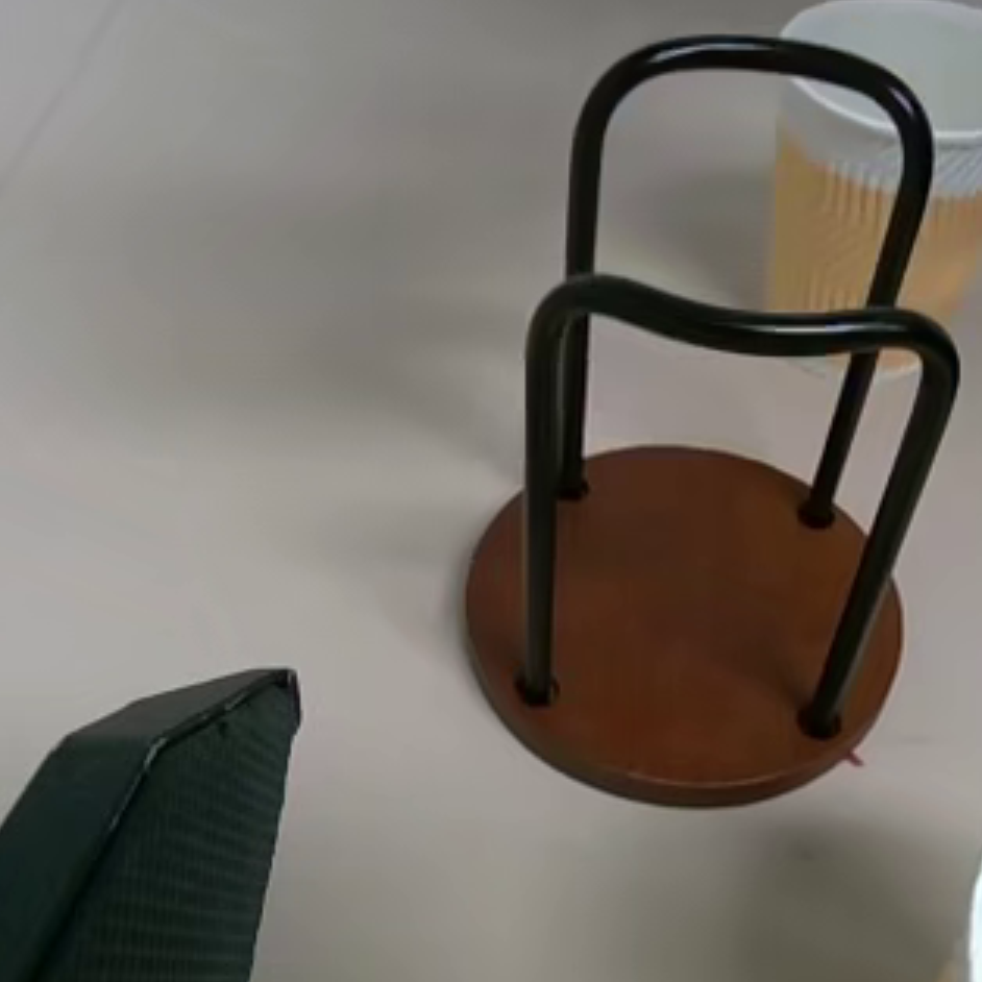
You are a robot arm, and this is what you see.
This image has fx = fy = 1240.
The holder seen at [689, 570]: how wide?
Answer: 70 millimetres
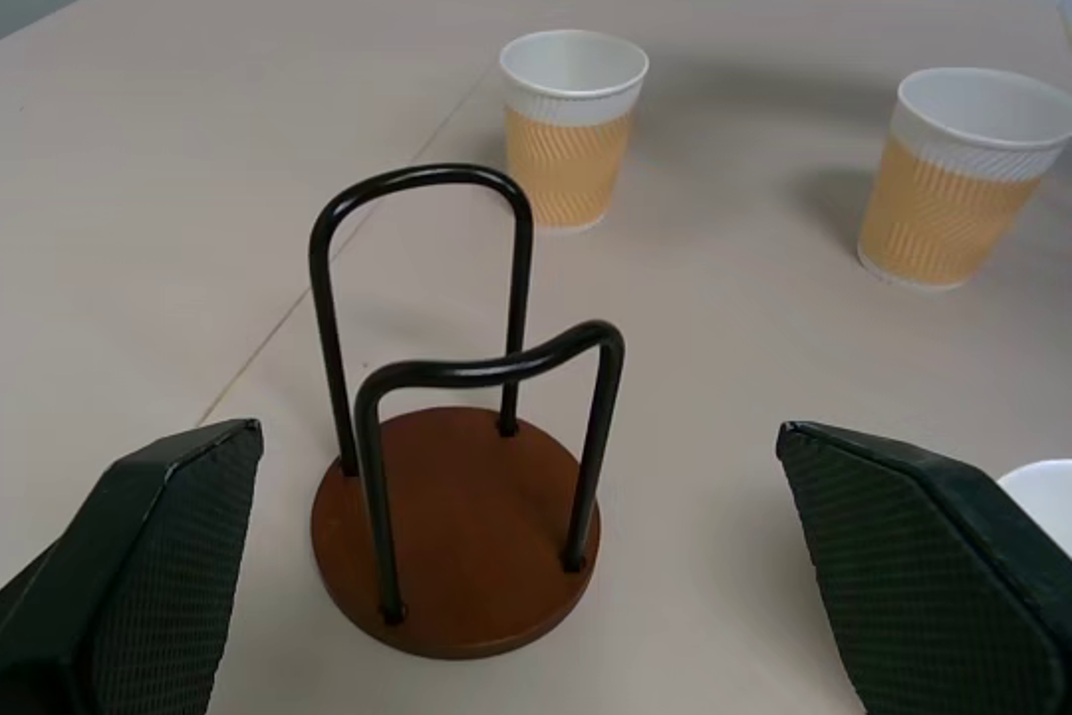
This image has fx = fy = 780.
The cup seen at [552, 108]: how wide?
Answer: 61 millimetres
